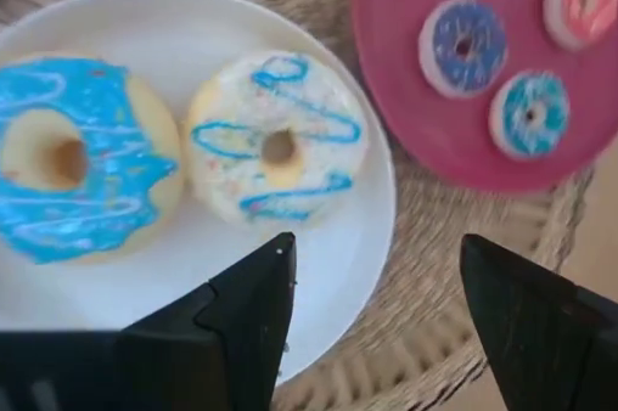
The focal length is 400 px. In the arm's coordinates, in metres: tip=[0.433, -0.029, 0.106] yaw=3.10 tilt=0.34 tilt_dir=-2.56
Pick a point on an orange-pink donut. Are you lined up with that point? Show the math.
Orange-pink donut: at (582, 3)
Spot straight below the gripper: (324, 206)
Gap right in the image ≈ 0.155 m
Gap up in the image ≈ 0.108 m
Image right, in the arm's axes = (cos(yaw), sin(yaw)) = (cos(3.10), sin(3.10)) = (-0.999, 0.042)
Image up, in the arm's axes = (-sin(yaw), cos(yaw)) = (-0.042, -0.999)
Move = gap right * image right + gap up * image up = 0.155 * (-0.999, 0.042) + 0.108 * (-0.042, -0.999) = (-0.159, -0.101) m
Target = tip + move = (0.433, -0.029) + (-0.159, -0.101) = (0.274, -0.130) m
Distance to move = sqrt((-0.159)^2 + (-0.101)^2) = 0.188 m
Lined up (within 0.02 m)? 0.188 >= 0.02, so no
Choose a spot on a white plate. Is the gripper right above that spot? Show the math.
White plate: at (365, 217)
Spot straight below the gripper: (324, 206)
Gap right in the image ≈ 0.025 m
Gap up in the image ≈ -0.010 m
Image right, in the arm's axes = (cos(yaw), sin(yaw)) = (cos(3.10), sin(3.10)) = (-0.999, 0.042)
Image up, in the arm's axes = (-sin(yaw), cos(yaw)) = (-0.042, -0.999)
Move = gap right * image right + gap up * image up = 0.025 * (-0.999, 0.042) + (-0.010) * (-0.042, -0.999) = (-0.025, 0.011) m
Target = tip + move = (0.433, -0.029) + (-0.025, 0.011) = (0.408, -0.018) m
Distance to move = sqrt((-0.025)^2 + 0.011^2) = 0.027 m
Lined up (within 0.02 m)? 0.027 >= 0.02, so no
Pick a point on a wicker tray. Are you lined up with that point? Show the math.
Wicker tray: at (432, 308)
Spot straight below the gripper: (324, 206)
Gap right in the image ≈ 0.078 m
Gap up in the image ≈ -0.077 m
Image right, in the arm's axes = (cos(yaw), sin(yaw)) = (cos(3.10), sin(3.10)) = (-0.999, 0.042)
Image up, in the arm's axes = (-sin(yaw), cos(yaw)) = (-0.042, -0.999)
Move = gap right * image right + gap up * image up = 0.078 * (-0.999, 0.042) + (-0.077) * (-0.042, -0.999) = (-0.075, 0.080) m
Target = tip + move = (0.433, -0.029) + (-0.075, 0.080) = (0.358, 0.051) m
Distance to move = sqrt((-0.075)^2 + 0.080^2) = 0.110 m
Lined up (within 0.02 m)? 0.110 >= 0.02, so no
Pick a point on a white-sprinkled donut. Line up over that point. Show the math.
White-sprinkled donut: at (276, 138)
Spot straight below the gripper: (324, 206)
Gap right in the image ≈ -0.021 m
Gap up in the image ≈ 0.031 m
Image right, in the arm's axes = (cos(yaw), sin(yaw)) = (cos(3.10), sin(3.10)) = (-0.999, 0.042)
Image up, in the arm's axes = (-sin(yaw), cos(yaw)) = (-0.042, -0.999)
Move = gap right * image right + gap up * image up = -0.021 * (-0.999, 0.042) + 0.031 * (-0.042, -0.999) = (0.020, -0.032) m
Target = tip + move = (0.433, -0.029) + (0.020, -0.032) = (0.453, -0.061) m
Distance to move = sqrt(0.020^2 + (-0.032)^2) = 0.038 m
Lined up before the move (within 0.02 m)? 0.038 >= 0.02, so no
